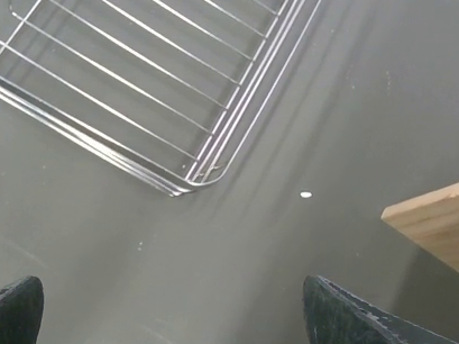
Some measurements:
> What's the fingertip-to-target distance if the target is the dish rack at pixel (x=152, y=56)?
About 13.1 in.
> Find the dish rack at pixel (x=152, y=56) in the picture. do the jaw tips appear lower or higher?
Lower.
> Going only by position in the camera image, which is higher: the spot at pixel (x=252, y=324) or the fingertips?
The fingertips.
